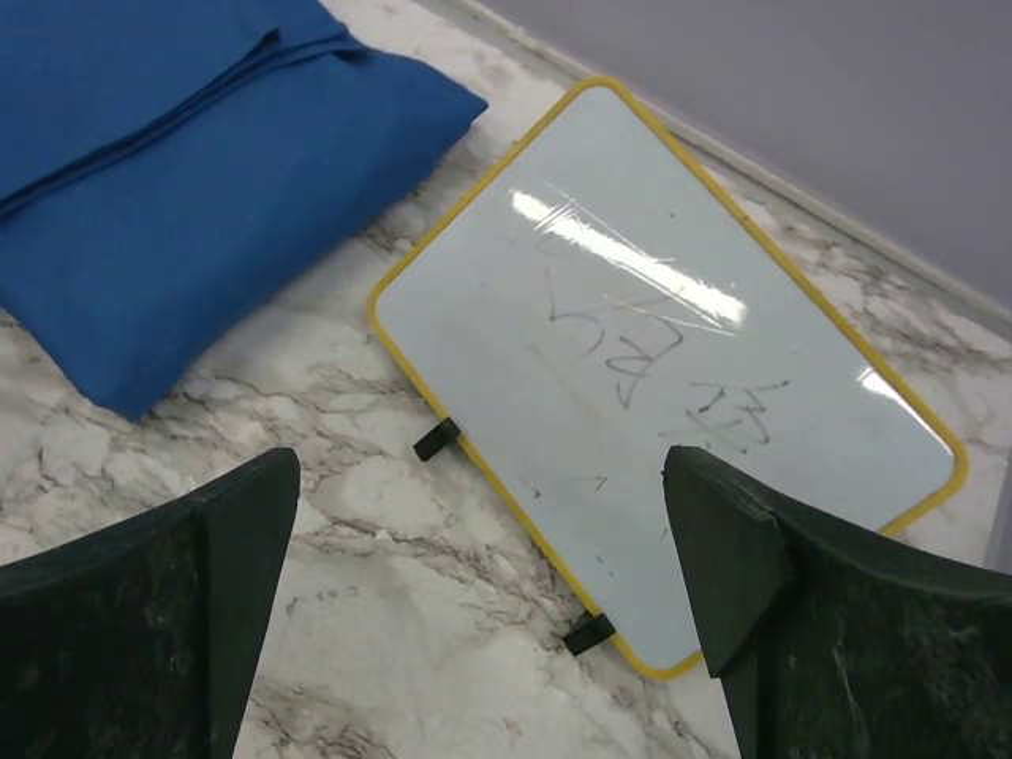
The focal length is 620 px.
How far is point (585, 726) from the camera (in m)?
0.369
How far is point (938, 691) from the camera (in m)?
0.060
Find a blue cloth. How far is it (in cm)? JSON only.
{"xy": [138, 256], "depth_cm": 35.6}
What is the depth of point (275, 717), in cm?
34.7
